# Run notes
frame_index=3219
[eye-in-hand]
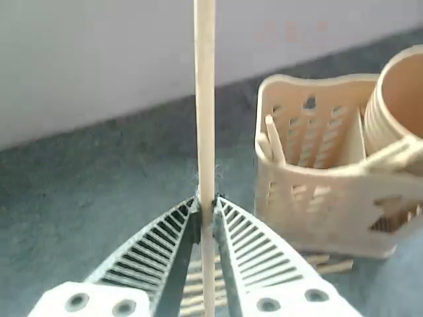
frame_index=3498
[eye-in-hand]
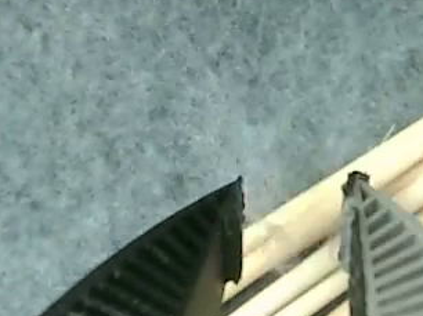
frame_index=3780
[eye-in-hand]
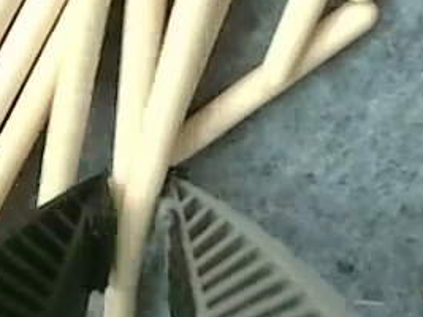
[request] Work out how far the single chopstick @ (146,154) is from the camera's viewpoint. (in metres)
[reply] 0.119
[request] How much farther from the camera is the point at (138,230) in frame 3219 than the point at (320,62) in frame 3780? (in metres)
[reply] 0.220
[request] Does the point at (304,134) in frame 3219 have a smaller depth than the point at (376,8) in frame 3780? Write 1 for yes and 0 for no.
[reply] 0
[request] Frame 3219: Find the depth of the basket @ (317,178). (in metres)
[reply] 0.193
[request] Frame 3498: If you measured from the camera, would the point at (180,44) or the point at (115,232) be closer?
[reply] point at (180,44)
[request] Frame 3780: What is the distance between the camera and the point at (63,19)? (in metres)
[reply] 0.114
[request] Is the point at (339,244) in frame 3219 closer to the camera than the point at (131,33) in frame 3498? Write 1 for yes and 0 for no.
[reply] 0
